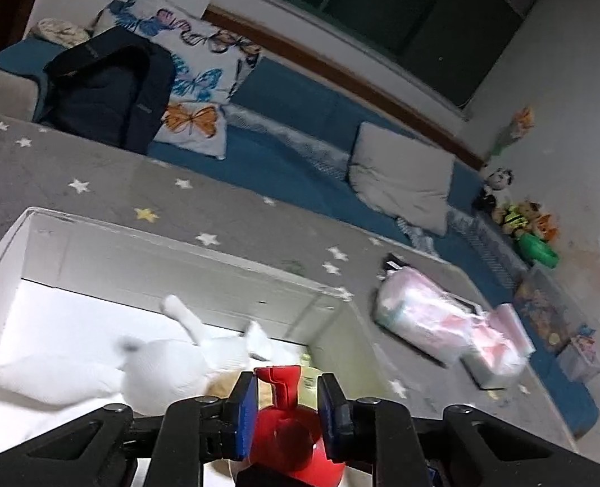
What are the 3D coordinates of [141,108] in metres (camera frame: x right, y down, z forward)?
(-0.457, -0.402, 1.116)

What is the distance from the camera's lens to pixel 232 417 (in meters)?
0.105

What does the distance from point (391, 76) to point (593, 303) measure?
1.791 meters

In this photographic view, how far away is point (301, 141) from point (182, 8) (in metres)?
0.812

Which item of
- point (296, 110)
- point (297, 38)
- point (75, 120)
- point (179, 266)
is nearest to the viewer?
point (179, 266)

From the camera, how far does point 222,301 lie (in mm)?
332

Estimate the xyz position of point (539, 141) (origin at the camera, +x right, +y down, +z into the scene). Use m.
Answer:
(1.492, -0.674, 2.265)

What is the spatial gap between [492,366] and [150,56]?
3.698ft

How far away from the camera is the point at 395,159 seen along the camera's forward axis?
1.984 metres

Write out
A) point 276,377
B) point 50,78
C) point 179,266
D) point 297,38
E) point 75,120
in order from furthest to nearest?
point 297,38, point 75,120, point 50,78, point 179,266, point 276,377

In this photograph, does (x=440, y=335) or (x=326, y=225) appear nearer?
(x=440, y=335)

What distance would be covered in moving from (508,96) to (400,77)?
2.642 ft

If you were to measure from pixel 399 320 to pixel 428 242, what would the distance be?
1552mm

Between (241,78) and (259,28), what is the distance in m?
0.582

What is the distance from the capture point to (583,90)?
2035 mm

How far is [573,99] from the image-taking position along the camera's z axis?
2093mm

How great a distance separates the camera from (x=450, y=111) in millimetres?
2742

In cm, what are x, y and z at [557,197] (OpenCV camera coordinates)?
(148.7, -29.7, 208.5)

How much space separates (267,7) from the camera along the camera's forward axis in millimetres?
2054

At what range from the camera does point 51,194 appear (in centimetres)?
37.1

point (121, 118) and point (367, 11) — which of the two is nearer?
point (121, 118)

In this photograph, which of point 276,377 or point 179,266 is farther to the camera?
point 179,266

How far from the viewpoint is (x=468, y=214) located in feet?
7.723
